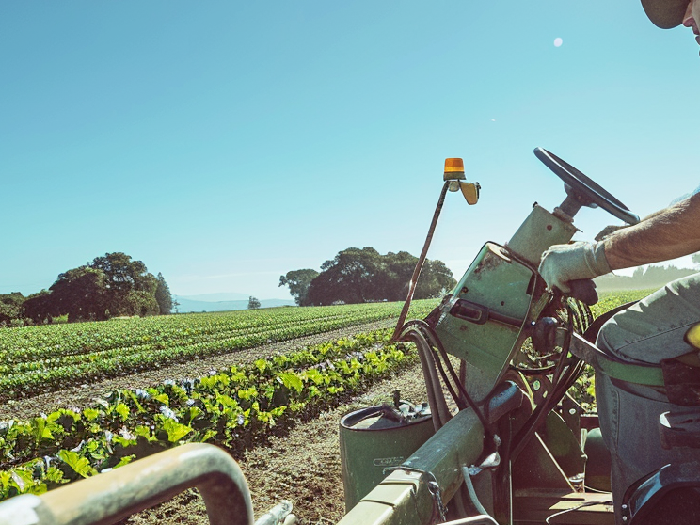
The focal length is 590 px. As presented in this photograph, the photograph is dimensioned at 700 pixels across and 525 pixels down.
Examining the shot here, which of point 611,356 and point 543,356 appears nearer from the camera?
point 611,356

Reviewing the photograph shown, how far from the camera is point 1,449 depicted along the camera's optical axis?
7.32 metres

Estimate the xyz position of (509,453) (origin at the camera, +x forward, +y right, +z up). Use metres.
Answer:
(2.68, 0.76, -0.90)

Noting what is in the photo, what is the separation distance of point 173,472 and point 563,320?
255 cm

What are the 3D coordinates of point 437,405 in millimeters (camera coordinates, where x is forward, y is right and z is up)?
(2729, 425, -669)

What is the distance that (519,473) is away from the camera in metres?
2.80

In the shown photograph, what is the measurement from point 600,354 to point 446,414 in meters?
0.96

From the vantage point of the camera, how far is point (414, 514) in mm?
1657

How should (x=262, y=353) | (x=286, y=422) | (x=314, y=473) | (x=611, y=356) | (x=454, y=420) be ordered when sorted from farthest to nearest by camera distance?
(x=262, y=353), (x=286, y=422), (x=314, y=473), (x=454, y=420), (x=611, y=356)

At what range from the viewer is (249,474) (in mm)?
6470

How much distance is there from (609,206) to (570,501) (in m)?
1.33

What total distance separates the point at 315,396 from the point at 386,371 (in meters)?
3.96

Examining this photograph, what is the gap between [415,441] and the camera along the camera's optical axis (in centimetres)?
270

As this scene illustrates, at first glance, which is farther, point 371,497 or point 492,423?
point 492,423

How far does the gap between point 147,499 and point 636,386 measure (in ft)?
5.66

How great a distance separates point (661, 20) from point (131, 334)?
32.2 meters

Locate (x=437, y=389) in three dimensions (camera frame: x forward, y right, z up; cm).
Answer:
(276, 43, -60)

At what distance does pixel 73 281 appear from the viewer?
255ft

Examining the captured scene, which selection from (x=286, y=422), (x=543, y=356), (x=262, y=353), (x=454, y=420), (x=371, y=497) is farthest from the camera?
(x=262, y=353)

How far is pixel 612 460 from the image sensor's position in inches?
81.5

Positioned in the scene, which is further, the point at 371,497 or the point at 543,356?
the point at 543,356

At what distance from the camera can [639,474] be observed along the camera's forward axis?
1.92m

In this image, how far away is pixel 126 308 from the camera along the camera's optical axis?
78728 millimetres
